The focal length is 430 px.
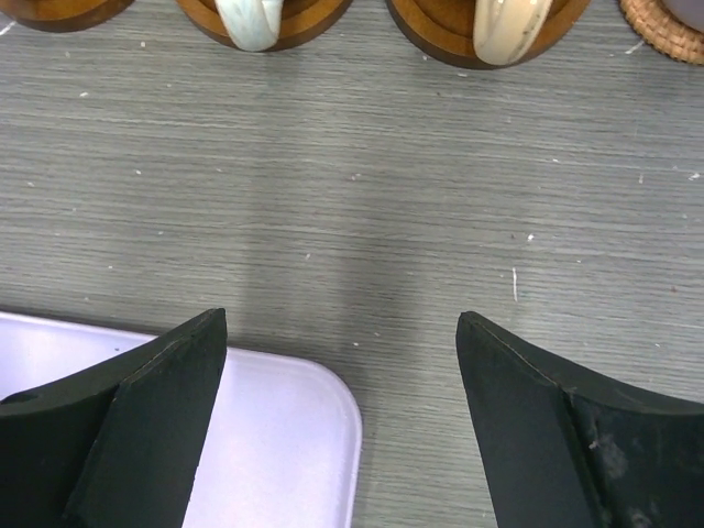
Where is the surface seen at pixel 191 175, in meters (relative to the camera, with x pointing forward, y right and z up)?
(0.228, -0.082, 0.050)

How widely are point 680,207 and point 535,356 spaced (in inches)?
6.88

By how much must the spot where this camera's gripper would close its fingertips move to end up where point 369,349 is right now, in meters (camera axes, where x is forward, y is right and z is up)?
(0.070, 0.014, -0.023)

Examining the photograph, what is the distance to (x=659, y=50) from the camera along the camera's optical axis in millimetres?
214

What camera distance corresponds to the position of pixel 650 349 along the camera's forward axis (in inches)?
8.32

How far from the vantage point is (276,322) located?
0.730 ft

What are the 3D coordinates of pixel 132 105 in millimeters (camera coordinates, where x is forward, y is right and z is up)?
(232, -115, 89)

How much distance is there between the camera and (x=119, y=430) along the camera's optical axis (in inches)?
3.20

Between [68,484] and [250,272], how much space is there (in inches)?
6.32

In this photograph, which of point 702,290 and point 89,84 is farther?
point 89,84

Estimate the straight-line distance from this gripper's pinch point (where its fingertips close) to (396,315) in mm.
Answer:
75

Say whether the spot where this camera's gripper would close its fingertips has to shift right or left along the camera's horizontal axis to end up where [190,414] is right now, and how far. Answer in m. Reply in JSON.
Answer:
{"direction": "left", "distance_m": 0.041}

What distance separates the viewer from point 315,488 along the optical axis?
0.709ft

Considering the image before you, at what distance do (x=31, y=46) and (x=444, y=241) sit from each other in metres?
0.25

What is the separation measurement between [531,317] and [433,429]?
0.07 meters

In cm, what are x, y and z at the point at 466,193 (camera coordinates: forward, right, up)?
(22.0, 6.1, 3.9)

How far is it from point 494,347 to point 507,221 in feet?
0.40

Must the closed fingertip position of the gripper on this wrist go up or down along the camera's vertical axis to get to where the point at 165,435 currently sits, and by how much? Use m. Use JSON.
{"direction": "down", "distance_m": 0.022}

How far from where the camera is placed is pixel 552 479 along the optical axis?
82mm

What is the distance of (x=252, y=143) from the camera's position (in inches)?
8.93

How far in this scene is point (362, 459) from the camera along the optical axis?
218 millimetres

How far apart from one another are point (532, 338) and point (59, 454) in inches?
8.00

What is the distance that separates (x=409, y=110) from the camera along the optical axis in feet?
0.73
